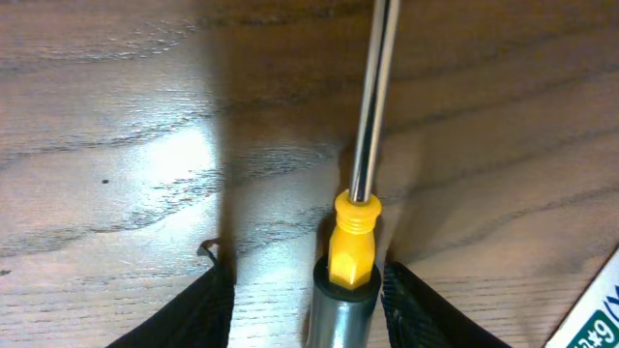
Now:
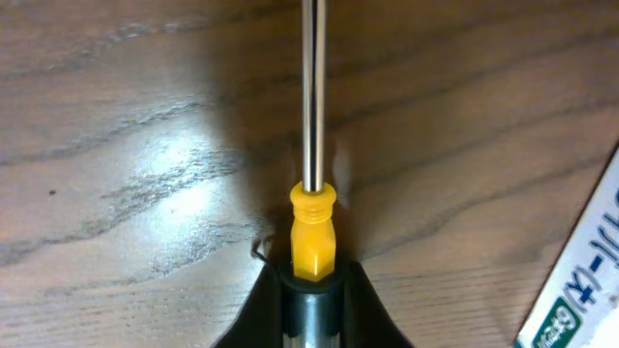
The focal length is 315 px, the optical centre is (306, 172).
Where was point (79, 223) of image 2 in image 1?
[127, 214]
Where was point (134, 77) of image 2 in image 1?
[207, 69]
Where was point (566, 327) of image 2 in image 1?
[603, 340]
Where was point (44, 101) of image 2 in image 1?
[110, 89]
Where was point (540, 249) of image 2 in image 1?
[582, 262]
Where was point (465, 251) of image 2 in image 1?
[508, 260]
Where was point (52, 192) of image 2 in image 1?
[105, 181]
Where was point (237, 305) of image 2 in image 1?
[275, 303]
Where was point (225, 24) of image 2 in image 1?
[308, 20]
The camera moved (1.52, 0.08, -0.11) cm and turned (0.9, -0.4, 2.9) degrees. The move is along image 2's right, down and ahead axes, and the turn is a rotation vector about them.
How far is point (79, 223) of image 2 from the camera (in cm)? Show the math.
In image 1: (127, 214)
Lens distortion: small
Without the rotation = (127, 214) rotated by (-0.9, 0.4, -2.9) degrees = (132, 228)
Disparity in x = 132 - 79 = 53 px
Pixels from centre = 132 - 306 = -174 px
Depth = (focal length * move right - pixels from centre * move ahead) / disparity = (315 * 1.52 - (-174) * (-0.11)) / 53 = (478.8 - 19.14) / 53 = 459.66 / 53 = 8.7 cm
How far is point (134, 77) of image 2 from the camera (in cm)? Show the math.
In image 1: (207, 69)
Lens distortion: small
Without the rotation = (207, 69) rotated by (-0.9, 0.4, -2.9) degrees = (205, 80)
Disparity in x = 205 - 134 = 71 px
Pixels from centre = 205 - 306 = -101 px
Depth = (focal length * move right - pixels from centre * move ahead) / disparity = (315 * 1.52 - (-101) * (-0.11)) / 71 = (478.8 - 11.11) / 71 = 467.69 / 71 = 6.6 cm
